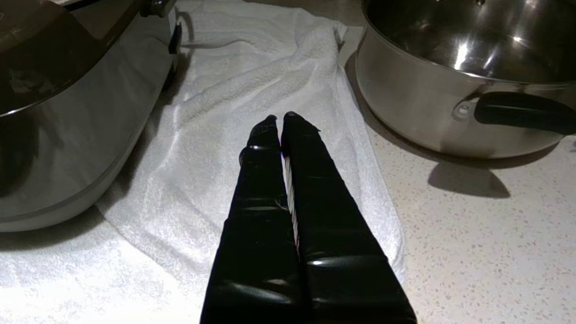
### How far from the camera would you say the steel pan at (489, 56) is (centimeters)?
52.0 centimetres.

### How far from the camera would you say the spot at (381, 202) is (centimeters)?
39.0 centimetres.

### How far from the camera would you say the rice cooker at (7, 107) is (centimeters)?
22.3 centimetres.

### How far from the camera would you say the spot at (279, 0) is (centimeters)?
62.1 centimetres.

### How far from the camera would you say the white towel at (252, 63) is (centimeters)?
51.9 centimetres.

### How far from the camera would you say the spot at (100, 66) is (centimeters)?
27.4 centimetres.

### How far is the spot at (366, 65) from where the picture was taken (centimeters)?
44.3 centimetres.

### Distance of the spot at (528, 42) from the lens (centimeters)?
50.5 centimetres.

